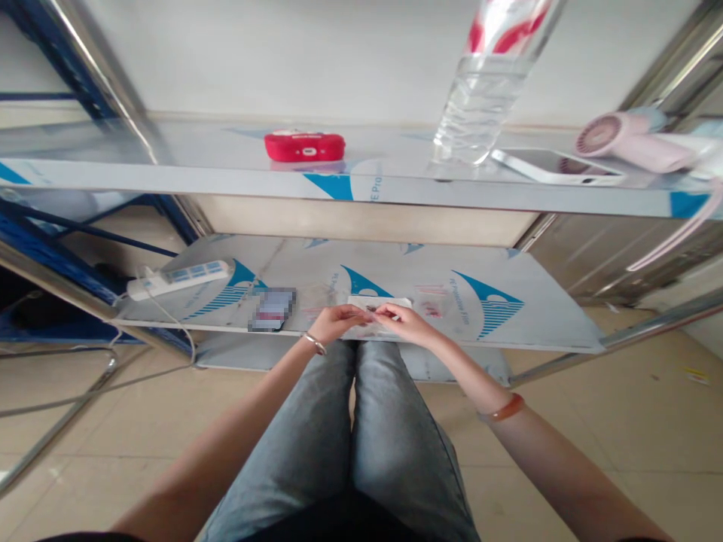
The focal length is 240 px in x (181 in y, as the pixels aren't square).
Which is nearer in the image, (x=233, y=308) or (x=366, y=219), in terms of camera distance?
(x=233, y=308)

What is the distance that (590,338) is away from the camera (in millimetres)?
566

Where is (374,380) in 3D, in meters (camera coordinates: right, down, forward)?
(0.026, 0.291, 0.476)

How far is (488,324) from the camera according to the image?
0.59m

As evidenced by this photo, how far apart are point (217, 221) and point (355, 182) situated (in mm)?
824

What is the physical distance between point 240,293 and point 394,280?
43.4cm

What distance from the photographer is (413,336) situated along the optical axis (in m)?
0.36

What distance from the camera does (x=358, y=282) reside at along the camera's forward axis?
2.301 feet

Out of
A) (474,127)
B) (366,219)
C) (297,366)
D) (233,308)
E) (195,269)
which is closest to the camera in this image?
(474,127)

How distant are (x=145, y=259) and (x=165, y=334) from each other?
535 mm

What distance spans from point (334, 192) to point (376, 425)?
474 mm

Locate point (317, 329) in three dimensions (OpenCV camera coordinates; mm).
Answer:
(-68, 119, 365)

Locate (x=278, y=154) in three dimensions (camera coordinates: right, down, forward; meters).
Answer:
(-0.090, -0.167, 0.259)

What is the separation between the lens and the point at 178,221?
32.86 inches

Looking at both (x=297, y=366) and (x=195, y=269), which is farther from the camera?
(x=195, y=269)

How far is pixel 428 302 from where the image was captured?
64.5 cm

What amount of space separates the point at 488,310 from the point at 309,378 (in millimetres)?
478

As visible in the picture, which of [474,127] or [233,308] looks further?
[233,308]

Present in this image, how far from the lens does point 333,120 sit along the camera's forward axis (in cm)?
58.3

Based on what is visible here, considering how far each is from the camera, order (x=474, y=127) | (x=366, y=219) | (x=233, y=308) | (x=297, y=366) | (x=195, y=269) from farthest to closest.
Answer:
(x=366, y=219) > (x=195, y=269) > (x=233, y=308) > (x=297, y=366) > (x=474, y=127)

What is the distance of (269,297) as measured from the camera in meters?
0.64

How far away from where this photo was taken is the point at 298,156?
0.854 feet

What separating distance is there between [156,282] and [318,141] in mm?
618
